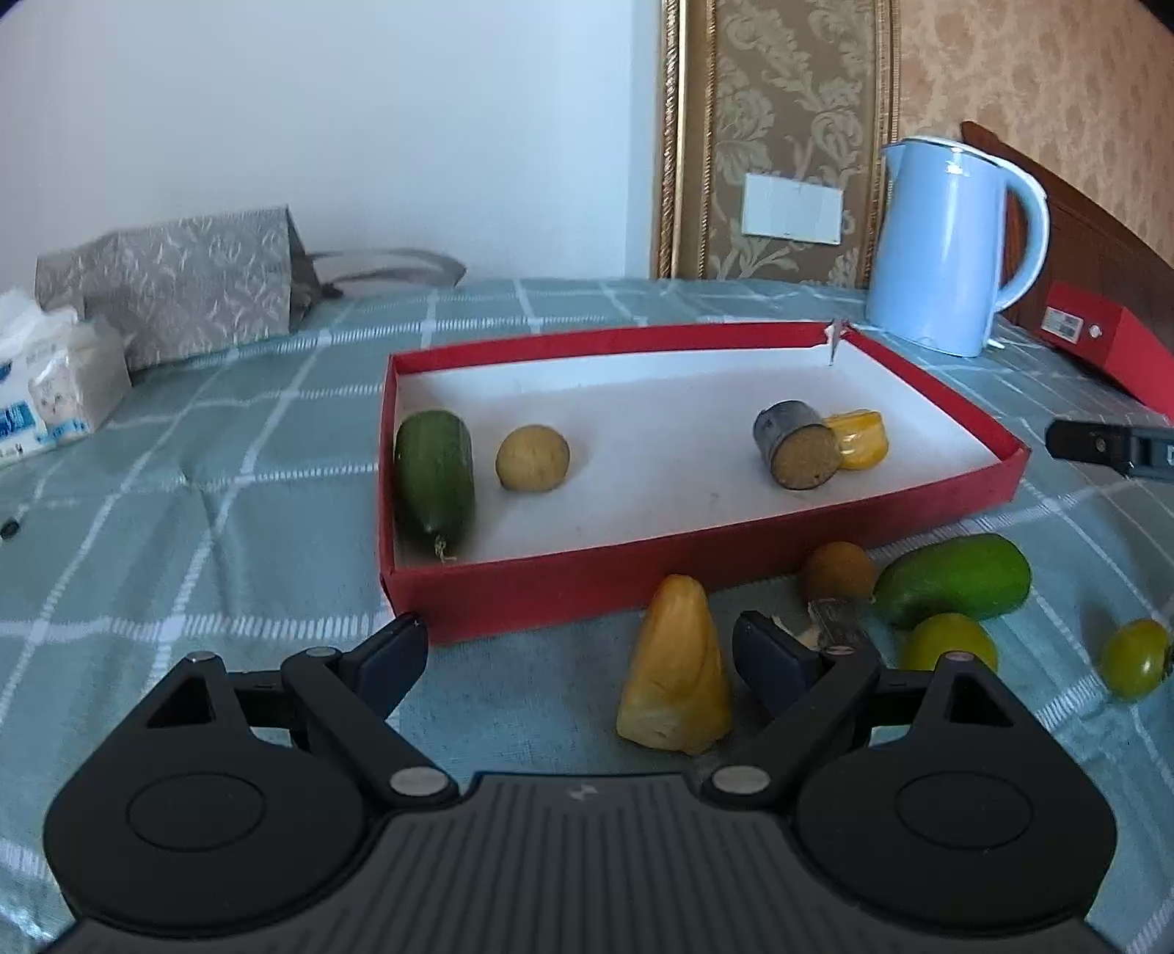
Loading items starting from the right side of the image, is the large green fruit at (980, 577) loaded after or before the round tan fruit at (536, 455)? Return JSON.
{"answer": "before"}

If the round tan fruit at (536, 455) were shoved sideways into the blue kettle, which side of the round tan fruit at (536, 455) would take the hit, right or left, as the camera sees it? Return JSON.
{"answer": "right"}

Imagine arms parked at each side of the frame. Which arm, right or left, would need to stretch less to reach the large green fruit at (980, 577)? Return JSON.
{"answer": "right"}

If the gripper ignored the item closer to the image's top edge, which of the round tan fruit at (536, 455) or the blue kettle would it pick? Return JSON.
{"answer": "the round tan fruit"}

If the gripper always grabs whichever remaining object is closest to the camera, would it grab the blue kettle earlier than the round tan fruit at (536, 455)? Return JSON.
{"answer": "no"}

